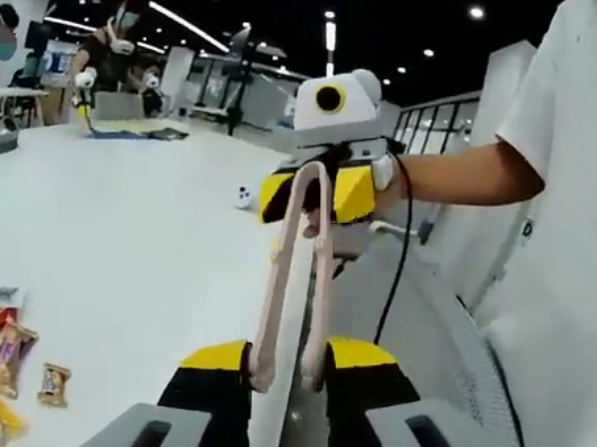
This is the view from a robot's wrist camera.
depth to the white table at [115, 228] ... 40.0 centimeters
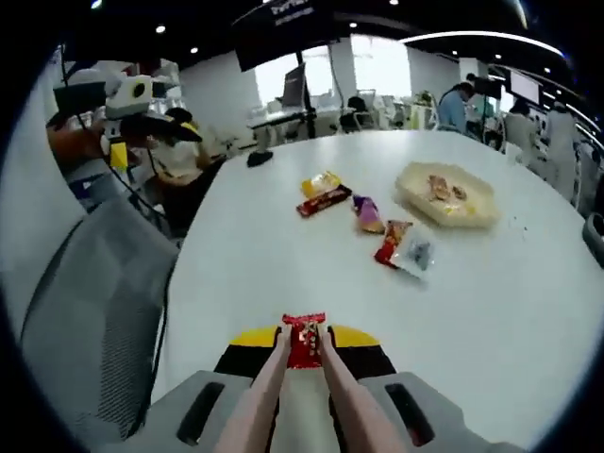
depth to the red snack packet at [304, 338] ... 11.4 centimeters
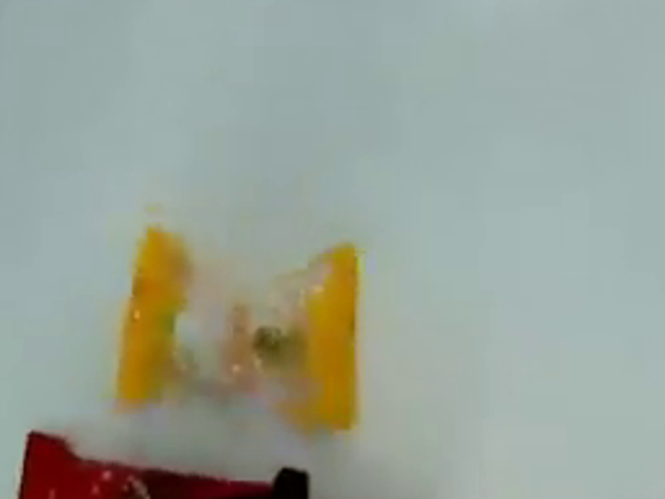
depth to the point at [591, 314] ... 17.8 centimeters
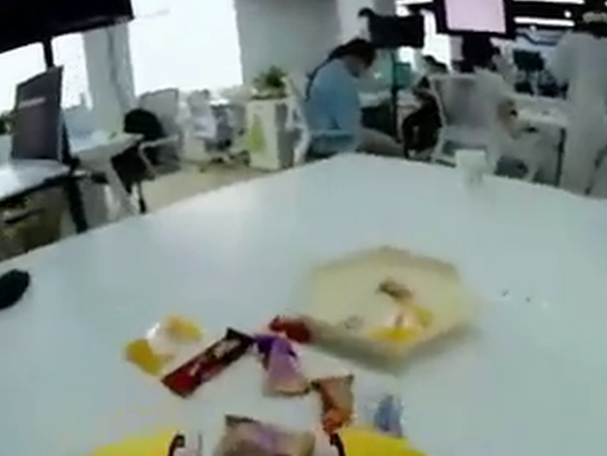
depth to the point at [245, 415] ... 32.5 centimeters
